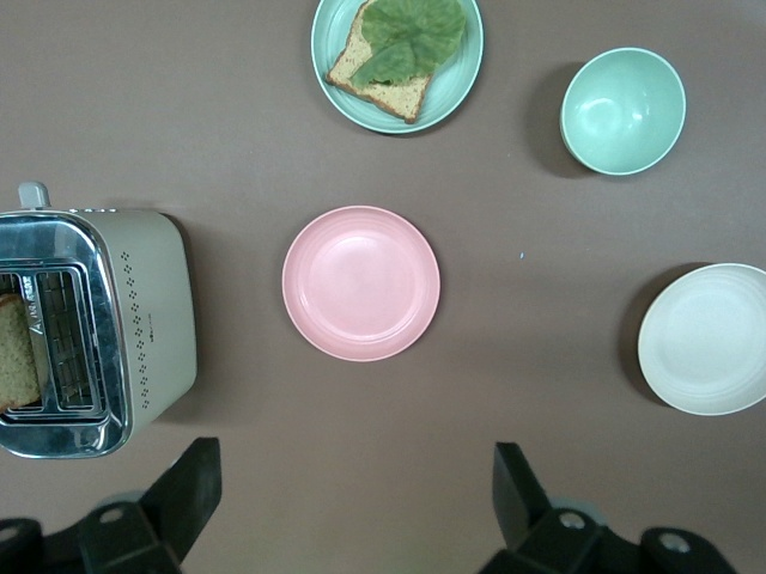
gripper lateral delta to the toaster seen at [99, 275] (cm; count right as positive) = -26
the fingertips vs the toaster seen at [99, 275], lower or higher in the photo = lower
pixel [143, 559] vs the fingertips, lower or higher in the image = lower
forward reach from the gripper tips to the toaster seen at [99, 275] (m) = 0.28
